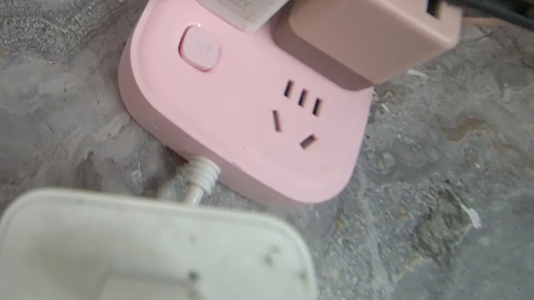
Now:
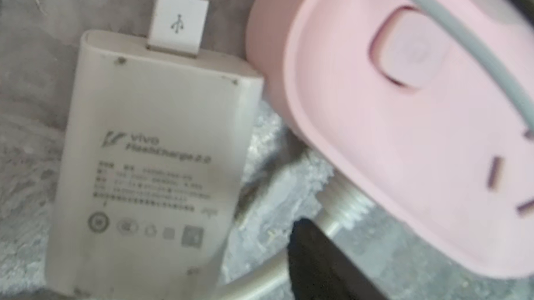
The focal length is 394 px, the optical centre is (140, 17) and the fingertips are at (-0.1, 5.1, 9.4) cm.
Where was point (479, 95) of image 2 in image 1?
[247, 72]
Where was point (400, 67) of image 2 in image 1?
[196, 56]
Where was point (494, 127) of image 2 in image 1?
[264, 91]
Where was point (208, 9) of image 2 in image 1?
[89, 72]
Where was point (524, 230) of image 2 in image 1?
[310, 159]
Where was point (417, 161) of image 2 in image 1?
[225, 116]
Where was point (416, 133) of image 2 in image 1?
[219, 98]
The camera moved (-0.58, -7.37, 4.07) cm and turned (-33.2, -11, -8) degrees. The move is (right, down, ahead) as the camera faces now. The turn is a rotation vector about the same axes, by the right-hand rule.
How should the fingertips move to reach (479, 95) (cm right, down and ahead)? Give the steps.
In image 1: (247, 72)
Lens distortion: small
Corrected for the turn = (247, 72) rotated by (33.2, 11, 8) degrees = (357, -150)
Disparity in y = -150 − 95 = -245 px
Pixels from centre = -150 − 17 = -167 px
Depth = (focal length × move down − pixels from centre × move ahead) / disparity = (394 × (-7.37) − (-167) × 4.07) / (-245) = (-2903.78 − (-679.69)) / (-245) = -2224.09 / (-245) = 9.1 cm
Right of the camera = (x − centre x) × depth / focal length = (479 − 140) × 9.1 / 394 = 7.8 cm
Down from the camera = (y − centre y) × depth / focal length = (95 − 17) × 9.1 / 394 = 1.8 cm
From the fingertips = (right, down, depth) − fingertips = (7.8, 1.8, 9.1) − (-0.1, 5.1, 9.4) = (7.9, -3.3, -0.3) cm
Between the fingers? no
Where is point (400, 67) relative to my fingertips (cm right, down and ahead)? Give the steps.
In image 1: (196, 56)
Lens distortion: small
Corrected for the turn = (196, 56) rotated by (33.2, 11, 8) degrees = (301, -177)
Disparity in y = -177 − 67 = -244 px
Pixels from centre = -177 − 17 = -194 px
Depth = (focal length × move down − pixels from centre × move ahead) / disparity = (394 × (-7.37) − (-194) × 4.07) / (-244) = (-2903.78 − (-789.58)) / (-244) = -2114.2 / (-244) = 8.7 cm
Right of the camera = (x − centre x) × depth / focal length = (400 − 140) × 8.7 / 394 = 5.7 cm
Down from the camera = (y − centre y) × depth / focal length = (67 − 17) × 8.7 / 394 = 1.1 cm
From the fingertips = (right, down, depth) − fingertips = (5.7, 1.1, 8.7) − (-0.1, 5.1, 9.4) = (5.8, -4.0, -0.7) cm
Between the fingers? no
